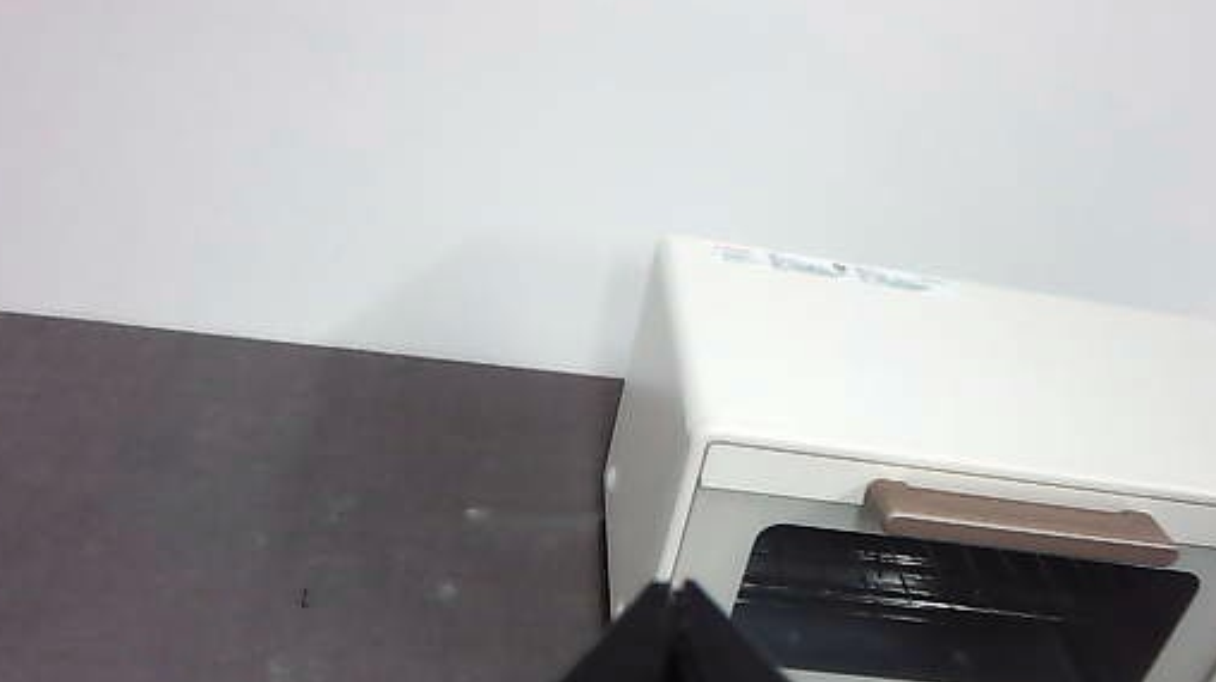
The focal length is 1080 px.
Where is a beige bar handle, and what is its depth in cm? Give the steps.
Pixel: (1092, 534)
Edge pixels: (868, 504), (1174, 543)
Apparent span = √((1174 - 868)² + (543 - 504)²) = 308 px
Actual span ≈ 13.7 cm
Distance = focal length × actual span / apparent span = 1080 × 13.7 / 308 = 48.0 cm
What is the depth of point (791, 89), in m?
0.748
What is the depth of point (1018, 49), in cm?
75.1
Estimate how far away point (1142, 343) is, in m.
0.616
